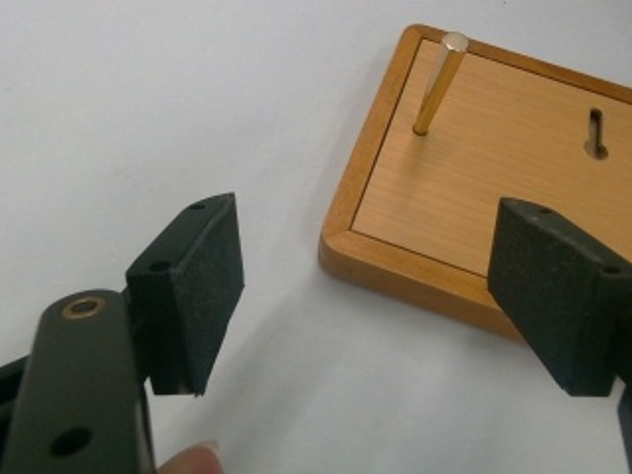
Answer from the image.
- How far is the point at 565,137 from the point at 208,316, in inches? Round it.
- Approximately 6 inches.
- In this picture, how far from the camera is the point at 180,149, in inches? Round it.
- Roughly 7 inches from the viewpoint.
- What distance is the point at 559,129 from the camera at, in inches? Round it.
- About 6 inches.
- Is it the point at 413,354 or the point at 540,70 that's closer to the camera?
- The point at 413,354 is closer to the camera.
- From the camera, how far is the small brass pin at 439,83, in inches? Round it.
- About 6 inches.
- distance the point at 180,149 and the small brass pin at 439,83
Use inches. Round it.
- That's roughly 4 inches.
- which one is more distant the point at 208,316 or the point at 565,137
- The point at 565,137 is the farther one.
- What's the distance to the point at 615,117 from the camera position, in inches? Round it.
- Estimated at 7 inches.
